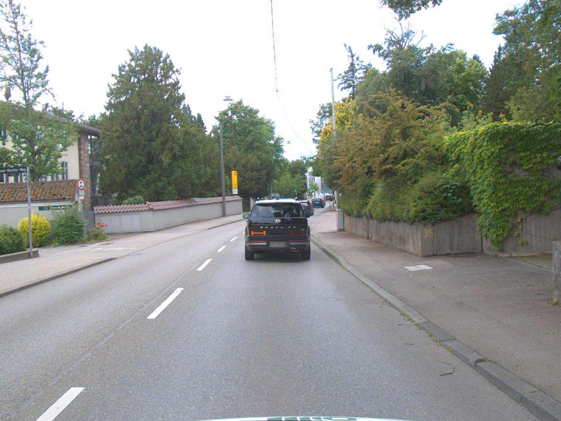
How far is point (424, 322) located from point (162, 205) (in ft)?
109

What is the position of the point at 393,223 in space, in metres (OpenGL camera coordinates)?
(3.51, -0.38, -17.53)

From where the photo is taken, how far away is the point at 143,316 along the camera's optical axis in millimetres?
7956

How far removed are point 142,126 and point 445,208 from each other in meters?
34.0

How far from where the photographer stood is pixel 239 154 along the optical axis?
76.7 meters

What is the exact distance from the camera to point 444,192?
572 inches

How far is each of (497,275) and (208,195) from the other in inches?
1920

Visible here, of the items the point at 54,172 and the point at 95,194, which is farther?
the point at 95,194

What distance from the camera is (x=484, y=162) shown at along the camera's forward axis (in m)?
13.6

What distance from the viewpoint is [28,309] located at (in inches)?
360

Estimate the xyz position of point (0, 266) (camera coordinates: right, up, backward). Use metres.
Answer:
(-8.07, -1.54, -16.38)

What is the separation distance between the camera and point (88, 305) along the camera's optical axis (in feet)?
29.9

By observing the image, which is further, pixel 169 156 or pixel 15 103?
pixel 169 156

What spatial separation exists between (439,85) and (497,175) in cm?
5266

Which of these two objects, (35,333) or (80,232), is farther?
(80,232)

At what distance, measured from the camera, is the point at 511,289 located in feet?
29.2

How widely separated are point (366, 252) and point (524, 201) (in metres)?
5.05

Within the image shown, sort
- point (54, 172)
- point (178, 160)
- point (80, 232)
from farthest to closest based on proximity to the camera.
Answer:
point (178, 160)
point (54, 172)
point (80, 232)

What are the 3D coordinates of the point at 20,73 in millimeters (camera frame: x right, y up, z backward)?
(-16177, 8116, -35233)

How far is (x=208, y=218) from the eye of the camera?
51936 millimetres

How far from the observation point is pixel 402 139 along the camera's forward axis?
16.7 meters

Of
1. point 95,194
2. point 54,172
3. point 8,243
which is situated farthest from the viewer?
point 95,194

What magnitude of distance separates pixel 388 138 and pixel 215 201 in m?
38.6
